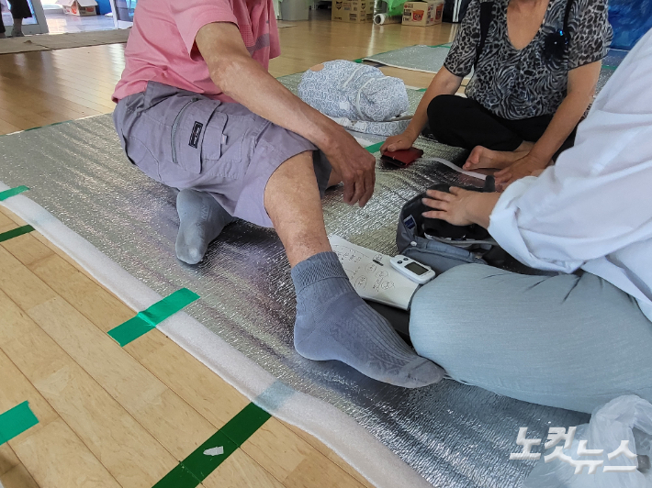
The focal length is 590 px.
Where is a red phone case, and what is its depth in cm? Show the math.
Location: (403, 156)
Edges: (383, 157), (422, 154)
Apparent size = √((422 - 383)² + (157 - 154)²) = 39 px
Actual size ≈ 12.3 cm
Depth = focal length · actual size / apparent size = 590 · 12.3 / 39 = 186.1 cm
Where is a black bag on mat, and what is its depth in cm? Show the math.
Location: (444, 238)
Edges: (398, 226), (507, 254)
Apparent size = √((507 - 398)² + (254 - 226)²) = 113 px
Actual size ≈ 24.7 cm
Depth = focal length · actual size / apparent size = 590 · 24.7 / 113 = 129.0 cm
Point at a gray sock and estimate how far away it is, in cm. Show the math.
Location: (351, 327)
Edges: (292, 274), (419, 386)
Apparent size = √((419 - 292)² + (386 - 274)²) = 169 px
Actual size ≈ 29.7 cm
Depth = focal length · actual size / apparent size = 590 · 29.7 / 169 = 103.7 cm
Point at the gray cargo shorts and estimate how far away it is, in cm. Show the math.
Location: (208, 148)
Edges: (113, 113), (326, 186)
Apparent size = √((326 - 113)² + (186 - 113)²) = 225 px
Actual size ≈ 49.1 cm
Depth = focal length · actual size / apparent size = 590 · 49.1 / 225 = 128.8 cm
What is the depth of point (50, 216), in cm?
149.8
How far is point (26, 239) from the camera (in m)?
1.417
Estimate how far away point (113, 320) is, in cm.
119.5
